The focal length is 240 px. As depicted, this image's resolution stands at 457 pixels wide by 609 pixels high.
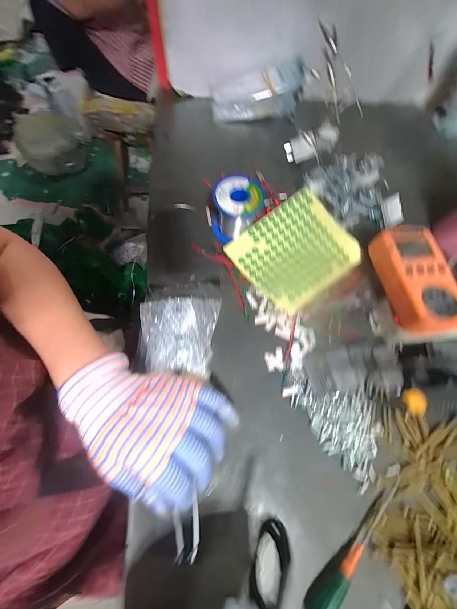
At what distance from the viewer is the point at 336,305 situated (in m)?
0.317

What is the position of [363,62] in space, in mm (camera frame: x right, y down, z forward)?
(258, -462, 460)

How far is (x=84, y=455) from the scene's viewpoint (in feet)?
0.940

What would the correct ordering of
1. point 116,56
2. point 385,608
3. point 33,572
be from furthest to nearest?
1. point 116,56
2. point 33,572
3. point 385,608

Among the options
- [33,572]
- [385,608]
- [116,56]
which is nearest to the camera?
[385,608]

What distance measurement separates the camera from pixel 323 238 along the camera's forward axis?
0.343 metres

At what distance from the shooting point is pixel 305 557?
8.96 inches

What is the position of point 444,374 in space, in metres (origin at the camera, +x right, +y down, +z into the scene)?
(0.263, 0.085, 0.294)

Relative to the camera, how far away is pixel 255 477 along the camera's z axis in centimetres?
24.8

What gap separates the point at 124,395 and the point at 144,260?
845 mm

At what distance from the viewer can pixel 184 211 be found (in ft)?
1.130

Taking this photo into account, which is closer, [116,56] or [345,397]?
[345,397]

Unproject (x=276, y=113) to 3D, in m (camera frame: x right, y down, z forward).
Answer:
(0.092, -0.365, 0.461)

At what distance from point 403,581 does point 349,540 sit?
0.054 m

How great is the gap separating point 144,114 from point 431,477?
123.1cm

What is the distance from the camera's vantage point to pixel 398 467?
258 millimetres

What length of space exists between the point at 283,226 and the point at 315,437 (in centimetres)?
27.0

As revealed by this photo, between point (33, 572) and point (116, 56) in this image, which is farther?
point (116, 56)

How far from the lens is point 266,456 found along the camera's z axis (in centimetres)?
25.6

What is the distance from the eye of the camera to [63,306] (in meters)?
0.264

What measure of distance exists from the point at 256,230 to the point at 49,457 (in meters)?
0.373

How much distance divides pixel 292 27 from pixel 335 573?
2.608 ft

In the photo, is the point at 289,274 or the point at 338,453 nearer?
the point at 338,453
